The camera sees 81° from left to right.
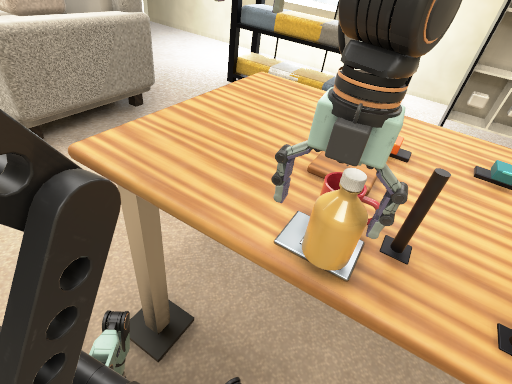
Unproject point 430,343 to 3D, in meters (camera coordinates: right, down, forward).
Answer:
(0.210, 0.183, 0.364)

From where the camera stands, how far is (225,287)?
1.248 metres

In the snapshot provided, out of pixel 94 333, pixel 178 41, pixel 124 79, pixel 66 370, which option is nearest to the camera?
pixel 66 370

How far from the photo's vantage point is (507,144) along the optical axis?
9.195 ft

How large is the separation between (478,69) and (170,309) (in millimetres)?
2795

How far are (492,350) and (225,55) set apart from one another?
4.233m

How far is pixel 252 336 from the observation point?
1102 millimetres

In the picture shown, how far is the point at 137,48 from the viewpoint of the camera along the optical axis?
2.107 meters

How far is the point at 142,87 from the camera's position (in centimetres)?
229.1

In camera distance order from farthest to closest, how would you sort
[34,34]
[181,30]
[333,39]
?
1. [181,30]
2. [333,39]
3. [34,34]

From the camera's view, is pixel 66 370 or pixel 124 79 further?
pixel 124 79

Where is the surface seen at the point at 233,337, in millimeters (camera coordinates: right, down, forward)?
(-81, 526, 1090)

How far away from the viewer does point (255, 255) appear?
1.469ft

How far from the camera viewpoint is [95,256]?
212 mm

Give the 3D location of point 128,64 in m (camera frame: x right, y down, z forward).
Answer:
(-0.887, -0.887, 2.097)

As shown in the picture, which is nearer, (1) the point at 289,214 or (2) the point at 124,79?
(1) the point at 289,214

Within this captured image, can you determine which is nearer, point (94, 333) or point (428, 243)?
point (428, 243)

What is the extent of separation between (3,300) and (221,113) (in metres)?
1.063

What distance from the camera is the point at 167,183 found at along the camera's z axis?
0.541 meters

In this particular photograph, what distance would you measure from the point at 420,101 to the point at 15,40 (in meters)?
3.697

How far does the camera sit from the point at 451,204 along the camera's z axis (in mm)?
598

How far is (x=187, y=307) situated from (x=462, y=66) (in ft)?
12.202

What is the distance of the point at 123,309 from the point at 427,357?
1.059 meters
